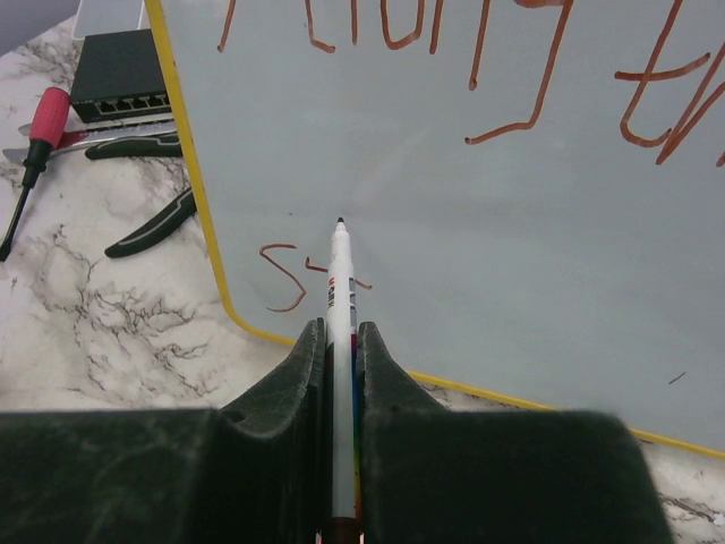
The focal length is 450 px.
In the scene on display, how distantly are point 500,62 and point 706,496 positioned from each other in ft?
0.877

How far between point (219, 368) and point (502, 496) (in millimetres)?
286

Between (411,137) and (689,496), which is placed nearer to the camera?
(411,137)

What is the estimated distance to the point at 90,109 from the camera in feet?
1.308

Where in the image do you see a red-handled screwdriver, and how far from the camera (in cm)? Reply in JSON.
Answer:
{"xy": [40, 126], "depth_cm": 37.0}

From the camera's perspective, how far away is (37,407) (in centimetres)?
28.1

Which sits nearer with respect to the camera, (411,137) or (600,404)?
(411,137)

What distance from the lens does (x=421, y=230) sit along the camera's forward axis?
7.67 inches

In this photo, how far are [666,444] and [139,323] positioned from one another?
34.3cm

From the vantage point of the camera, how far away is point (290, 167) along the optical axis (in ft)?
0.623

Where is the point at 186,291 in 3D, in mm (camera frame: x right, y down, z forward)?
(-130, 12, 321)

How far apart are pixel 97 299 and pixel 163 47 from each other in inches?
8.58

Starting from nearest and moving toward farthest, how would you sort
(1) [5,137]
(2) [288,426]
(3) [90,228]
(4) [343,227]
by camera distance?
(2) [288,426]
(4) [343,227]
(3) [90,228]
(1) [5,137]

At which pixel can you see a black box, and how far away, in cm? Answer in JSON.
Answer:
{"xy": [119, 77], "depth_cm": 40.4}

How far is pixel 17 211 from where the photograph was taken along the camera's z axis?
349mm

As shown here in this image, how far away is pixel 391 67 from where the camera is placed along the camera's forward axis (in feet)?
0.493

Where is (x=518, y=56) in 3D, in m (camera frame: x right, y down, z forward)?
(0.047, -0.068, 0.137)

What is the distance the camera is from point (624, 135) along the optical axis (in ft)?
0.473

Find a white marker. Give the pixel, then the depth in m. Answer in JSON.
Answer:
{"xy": [341, 285], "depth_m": 0.158}

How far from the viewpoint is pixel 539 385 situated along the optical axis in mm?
245
